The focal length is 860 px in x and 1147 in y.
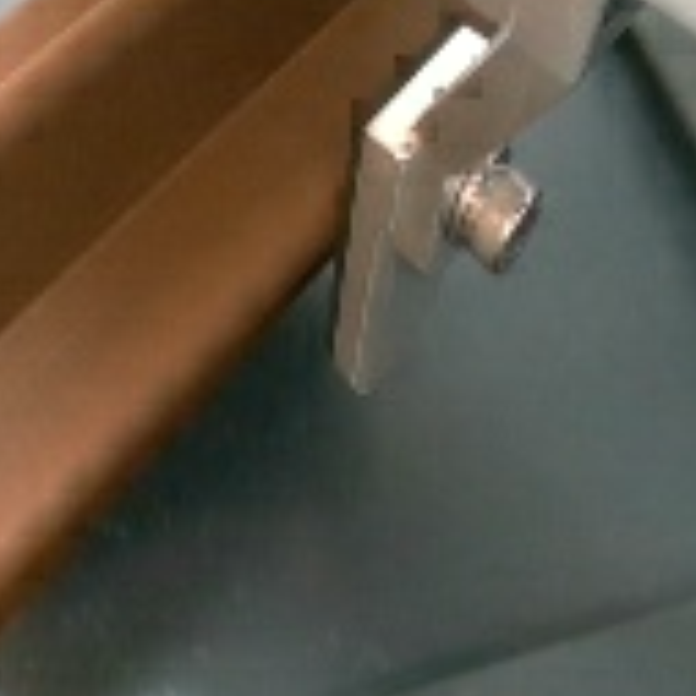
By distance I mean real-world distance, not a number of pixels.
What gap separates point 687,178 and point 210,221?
113mm

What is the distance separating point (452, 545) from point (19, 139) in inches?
3.46

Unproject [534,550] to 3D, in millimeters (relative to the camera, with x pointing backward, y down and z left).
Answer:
(-154, 26, -31)

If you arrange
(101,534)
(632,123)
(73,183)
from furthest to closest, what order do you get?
(632,123) > (101,534) > (73,183)

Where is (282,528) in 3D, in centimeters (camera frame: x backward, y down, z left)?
(-14.8, 2.3, 1.2)

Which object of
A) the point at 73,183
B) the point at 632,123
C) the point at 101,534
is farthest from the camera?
the point at 632,123

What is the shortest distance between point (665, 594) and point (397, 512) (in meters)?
0.046

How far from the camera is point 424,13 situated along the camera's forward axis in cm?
15.5

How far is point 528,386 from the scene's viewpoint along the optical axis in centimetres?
16.8

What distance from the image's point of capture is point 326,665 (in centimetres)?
14.0

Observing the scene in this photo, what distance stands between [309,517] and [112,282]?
0.049 metres

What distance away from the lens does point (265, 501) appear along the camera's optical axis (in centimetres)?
15.0

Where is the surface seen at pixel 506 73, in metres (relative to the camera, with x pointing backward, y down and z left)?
(-0.109, -0.025, -0.019)

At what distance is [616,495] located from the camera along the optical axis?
16.1 centimetres

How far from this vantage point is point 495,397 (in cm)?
16.6

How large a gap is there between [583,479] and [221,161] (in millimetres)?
78

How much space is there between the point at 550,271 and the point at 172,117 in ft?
0.280

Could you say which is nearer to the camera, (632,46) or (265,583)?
(265,583)

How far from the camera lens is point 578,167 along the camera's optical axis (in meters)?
0.193

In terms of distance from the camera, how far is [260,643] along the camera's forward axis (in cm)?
13.9

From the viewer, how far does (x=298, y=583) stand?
0.145 m

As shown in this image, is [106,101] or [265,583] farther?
[265,583]

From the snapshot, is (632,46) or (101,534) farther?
(632,46)
